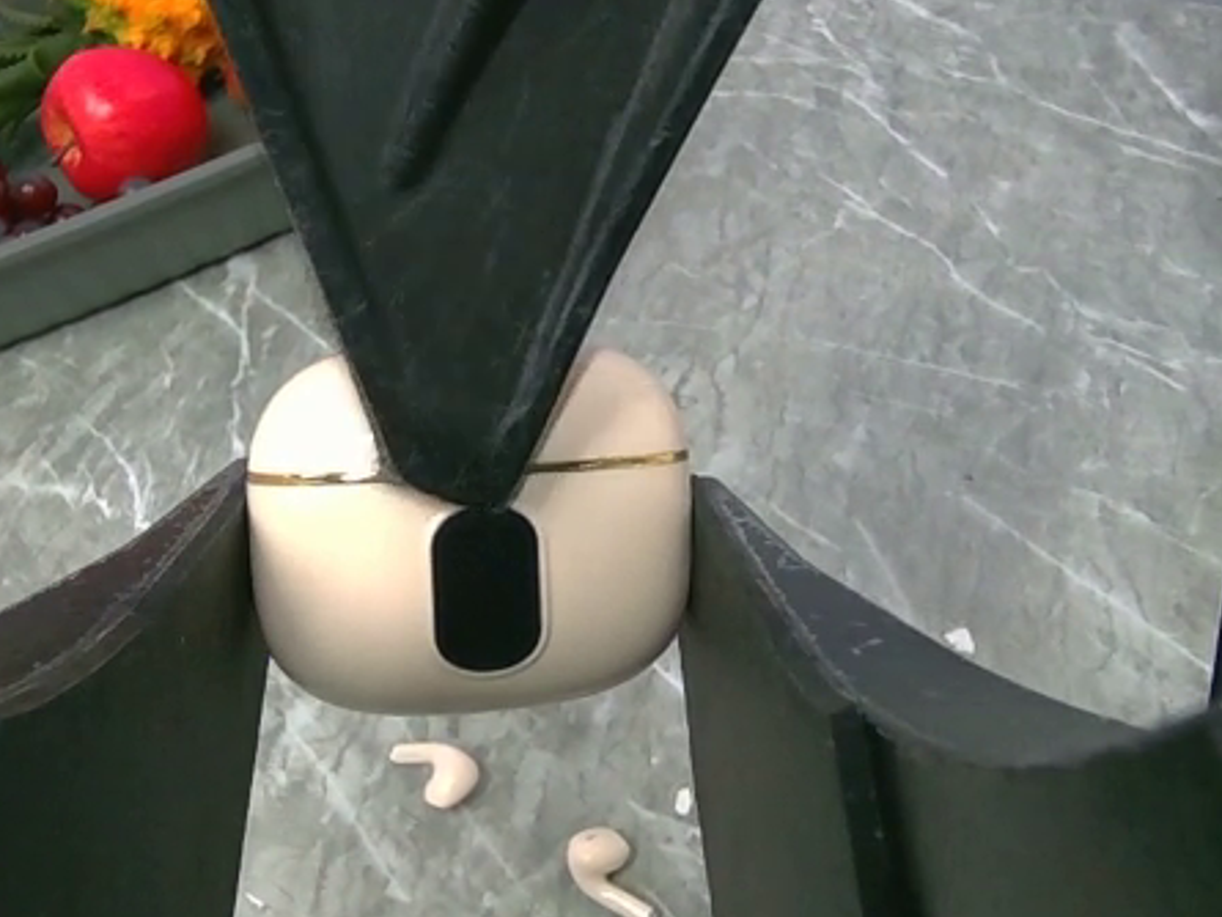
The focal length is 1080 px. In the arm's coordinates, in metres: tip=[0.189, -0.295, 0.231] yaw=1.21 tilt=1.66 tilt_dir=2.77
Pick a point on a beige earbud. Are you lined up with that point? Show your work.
Beige earbud: pixel (600, 849)
Going straight down, the gripper lands at: (489, 497)
Offset right in the picture ≈ 0.000 m
Offset up in the picture ≈ 0.029 m (as if seen from straight overhead; perspective puts the point's pixel below the landing spot)
Picture right, in the arm's axes = (cos(yaw), sin(yaw)) = (cos(1.21), sin(1.21)) = (0.353, 0.936)
Picture up, in the arm's axes = (-sin(yaw), cos(yaw)) = (-0.936, 0.353)
Move = offset right × picture right + offset up × picture up = 0.000 × (0.353, 0.936) + 0.029 × (-0.936, 0.353) = (-0.027, 0.010) m
Target = tip + move = (0.189, -0.295) + (-0.027, 0.010) = (0.162, -0.285) m
Length of the move = √((-0.027)² + 0.010²) = 0.029 m
Lined up (within 0.02 m)? 0.029 ≥ 0.02, so no
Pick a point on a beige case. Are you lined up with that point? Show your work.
Beige case: pixel (336, 534)
Going straight down, the gripper lands at: (489, 497)
Offset right in the picture ≈ -0.012 m
Offset up in the picture ≈ -0.022 m
Picture right, in the arm's axes = (cos(yaw), sin(yaw)) = (cos(1.21), sin(1.21)) = (0.353, 0.936)
Picture up, in the arm's axes = (-sin(yaw), cos(yaw)) = (-0.936, 0.353)
Move = offset right × picture right + offset up × picture up = -0.012 × (0.353, 0.936) + (-0.022) × (-0.936, 0.353) = (0.016, -0.019) m
Target = tip + move = (0.189, -0.295) + (0.016, -0.019) = (0.205, -0.314) m
Length of the move = √(0.016² + (-0.019)²) = 0.025 m
Lined up (within 0.02 m)? 0.025 ≥ 0.02, so no
